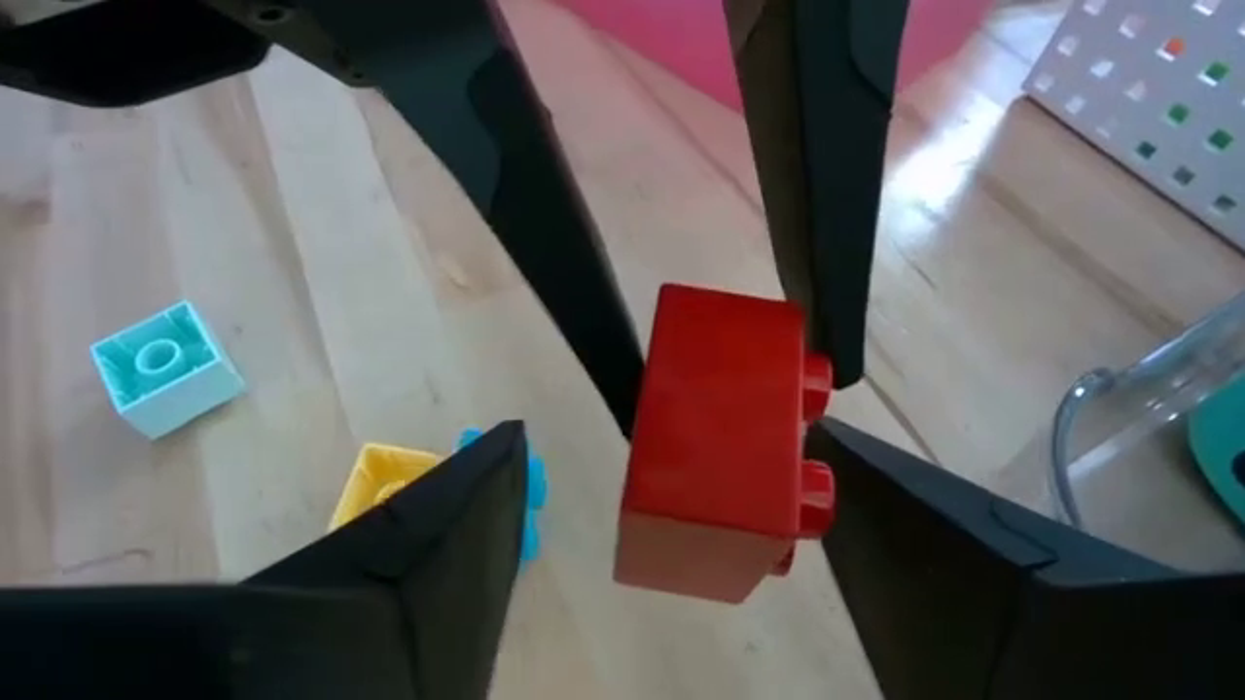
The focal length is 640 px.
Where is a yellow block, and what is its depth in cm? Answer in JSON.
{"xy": [391, 465], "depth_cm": 18.8}
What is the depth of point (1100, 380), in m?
0.238
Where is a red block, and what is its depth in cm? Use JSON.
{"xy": [724, 494], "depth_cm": 7.0}
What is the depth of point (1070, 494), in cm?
21.1
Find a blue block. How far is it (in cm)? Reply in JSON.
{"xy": [170, 378], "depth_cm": 20.5}
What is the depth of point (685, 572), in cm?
8.2
